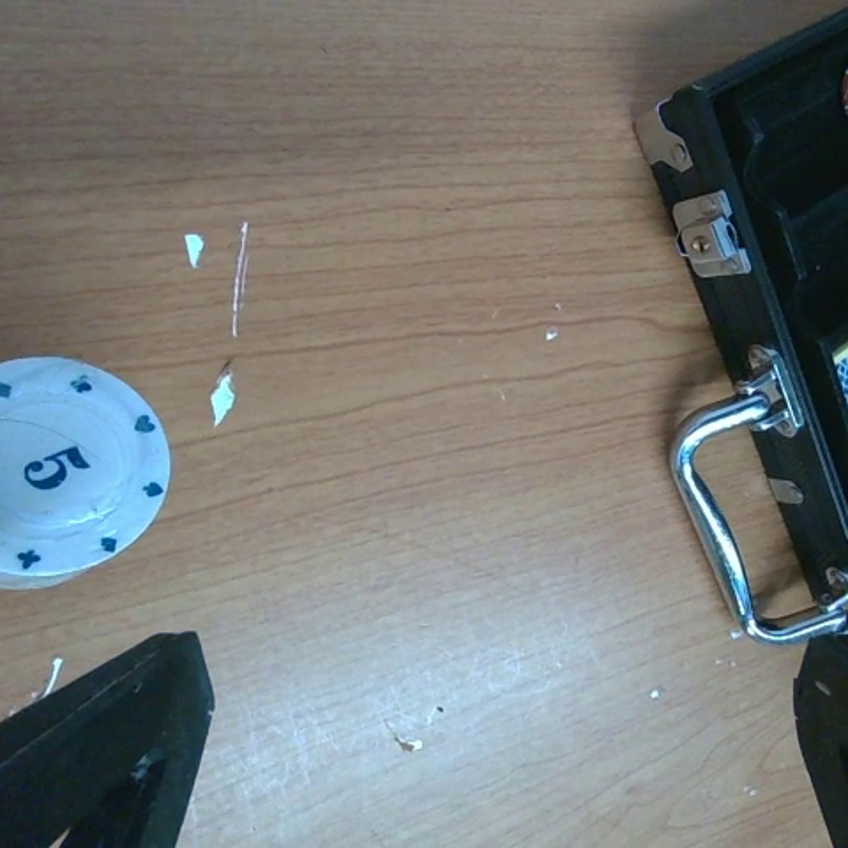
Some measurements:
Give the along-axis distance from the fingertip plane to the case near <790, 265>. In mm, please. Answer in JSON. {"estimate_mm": 143}
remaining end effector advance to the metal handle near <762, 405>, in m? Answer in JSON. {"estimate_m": 0.143}
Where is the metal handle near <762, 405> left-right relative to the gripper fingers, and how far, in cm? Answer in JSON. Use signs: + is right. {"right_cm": 8.7}
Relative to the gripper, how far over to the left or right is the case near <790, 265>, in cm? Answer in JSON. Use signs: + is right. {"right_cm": 8.9}
